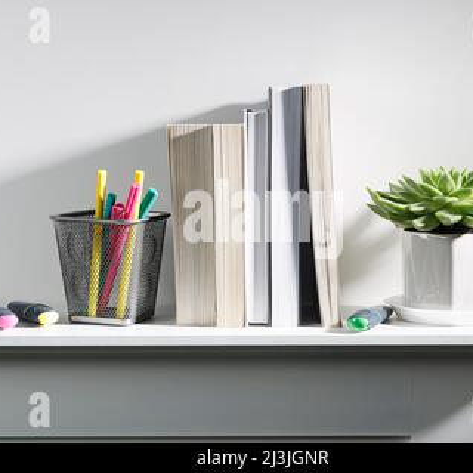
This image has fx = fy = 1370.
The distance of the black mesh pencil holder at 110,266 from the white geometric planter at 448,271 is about 1.1 ft.
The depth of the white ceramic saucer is 4.2 ft.
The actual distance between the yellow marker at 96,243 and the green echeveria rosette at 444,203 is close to 1.1 ft.
